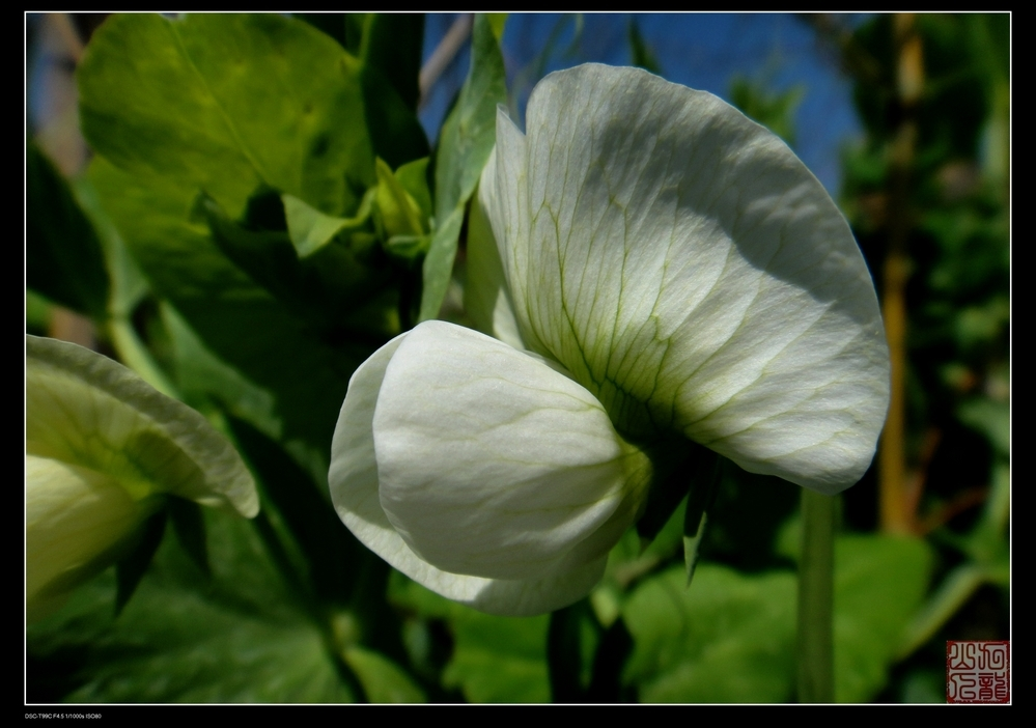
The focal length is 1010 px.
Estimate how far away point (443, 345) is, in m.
0.054
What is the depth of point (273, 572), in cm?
8.4
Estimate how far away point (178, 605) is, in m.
0.082
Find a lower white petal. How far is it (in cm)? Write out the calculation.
Pixel: (392, 543)
Edges: (338, 421), (550, 610)
Size in the image = √((550 − 338)² + (610 − 421)²) = 284 px
Real size ≈ 1.6 cm
Distance = focal length × real size / size in the image = 1010 × 1.6 / 284 = 5.7 cm
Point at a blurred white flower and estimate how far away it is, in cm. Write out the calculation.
Pixel: (108, 465)
Edges: (29, 618), (149, 386)
Size in the image = √((149 − 29)² + (618 − 386)²) = 261 px
Real size ≈ 1.7 cm
Distance = focal length × real size / size in the image = 1010 × 1.7 / 261 = 6.6 cm
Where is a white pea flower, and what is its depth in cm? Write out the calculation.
Pixel: (612, 342)
Edges: (375, 550), (807, 172)
Size in the image = √((807 − 375)² + (550 − 172)²) = 574 px
Real size ≈ 3.0 cm
Distance = focal length × real size / size in the image = 1010 × 3.0 / 574 = 5.3 cm
